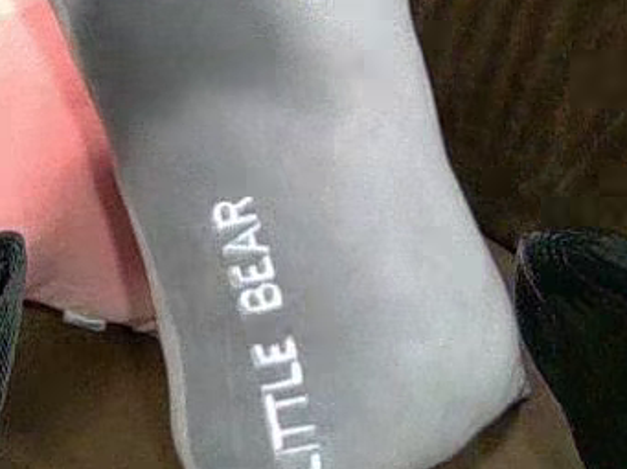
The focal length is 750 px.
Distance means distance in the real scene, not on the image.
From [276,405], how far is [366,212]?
0.314 feet

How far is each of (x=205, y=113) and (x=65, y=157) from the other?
11.8cm

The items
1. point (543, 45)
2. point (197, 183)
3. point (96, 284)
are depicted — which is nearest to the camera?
point (197, 183)

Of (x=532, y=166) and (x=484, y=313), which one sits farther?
(x=532, y=166)

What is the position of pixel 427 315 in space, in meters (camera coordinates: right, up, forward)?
(0.051, -0.037, 0.355)

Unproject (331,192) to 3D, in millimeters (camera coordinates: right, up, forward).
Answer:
(8, 19, 344)

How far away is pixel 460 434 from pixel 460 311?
0.060m

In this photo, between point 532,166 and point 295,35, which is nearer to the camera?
point 295,35

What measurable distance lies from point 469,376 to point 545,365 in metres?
0.276

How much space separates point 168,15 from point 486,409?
24.2cm

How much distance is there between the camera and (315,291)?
0.336m

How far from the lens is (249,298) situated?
13.08 inches

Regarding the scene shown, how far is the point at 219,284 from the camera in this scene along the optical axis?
333 mm

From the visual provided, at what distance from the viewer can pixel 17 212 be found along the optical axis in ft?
1.320

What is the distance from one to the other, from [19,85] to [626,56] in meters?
0.385

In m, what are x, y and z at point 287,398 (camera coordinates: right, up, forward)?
(-0.012, -0.072, 0.336)

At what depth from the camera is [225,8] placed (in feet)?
1.091

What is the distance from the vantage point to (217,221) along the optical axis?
0.332 metres

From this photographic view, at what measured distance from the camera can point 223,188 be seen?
1.092ft

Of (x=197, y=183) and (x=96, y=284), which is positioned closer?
(x=197, y=183)

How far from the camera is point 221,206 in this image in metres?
0.332

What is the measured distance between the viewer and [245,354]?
0.335 metres

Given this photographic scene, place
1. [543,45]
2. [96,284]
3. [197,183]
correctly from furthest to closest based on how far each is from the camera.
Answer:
[543,45]
[96,284]
[197,183]
